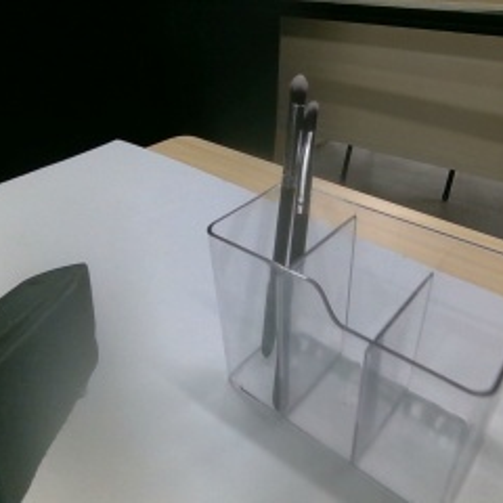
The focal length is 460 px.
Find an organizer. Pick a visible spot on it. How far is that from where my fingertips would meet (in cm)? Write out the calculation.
Where the fingertips would meet: pixel (301, 276), depth ≈ 11.2 cm
Organizer: pixel (378, 363), depth ≈ 16.6 cm
Forward = object depth - fingertip depth = 16.6 - 11.2 = 5.4 cm
Right of the fingertips ≈ 3.2 cm
Down from the fingertips ≈ 3.5 cm
Distance = √(forward² + right² + down²) = √(5.4² + 3.2² + 3.5²) = 7.2 cm
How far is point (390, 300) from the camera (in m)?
0.221
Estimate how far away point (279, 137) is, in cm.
185.9
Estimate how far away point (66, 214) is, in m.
0.417
